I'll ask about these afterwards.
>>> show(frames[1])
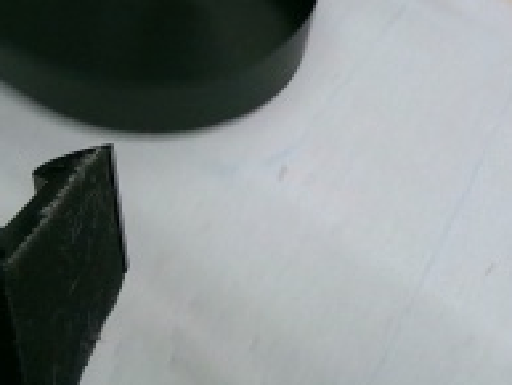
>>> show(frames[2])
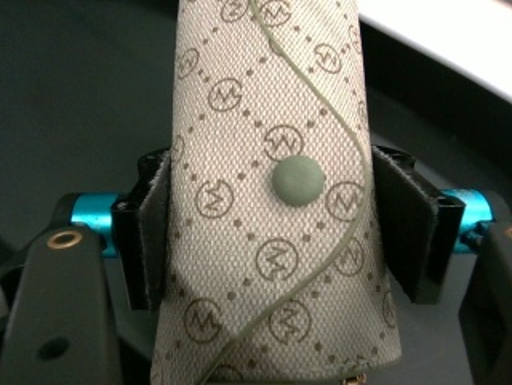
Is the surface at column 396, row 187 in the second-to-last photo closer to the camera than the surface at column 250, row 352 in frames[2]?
No.
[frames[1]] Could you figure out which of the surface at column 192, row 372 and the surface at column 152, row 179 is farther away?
The surface at column 152, row 179.
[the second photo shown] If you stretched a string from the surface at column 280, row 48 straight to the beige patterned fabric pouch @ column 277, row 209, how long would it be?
Approx. 4.0 cm.
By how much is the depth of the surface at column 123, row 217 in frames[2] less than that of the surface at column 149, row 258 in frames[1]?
14.0 cm.
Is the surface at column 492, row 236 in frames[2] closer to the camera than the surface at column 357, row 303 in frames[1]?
Yes.
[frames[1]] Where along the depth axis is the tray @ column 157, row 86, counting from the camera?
Approx. 21.9 cm.
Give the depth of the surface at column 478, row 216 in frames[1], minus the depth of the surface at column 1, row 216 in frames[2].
11.7 cm.
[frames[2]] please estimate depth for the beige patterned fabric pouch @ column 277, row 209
Approx. 7.7 cm.
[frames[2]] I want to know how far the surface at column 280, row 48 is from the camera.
Approx. 8.6 cm.
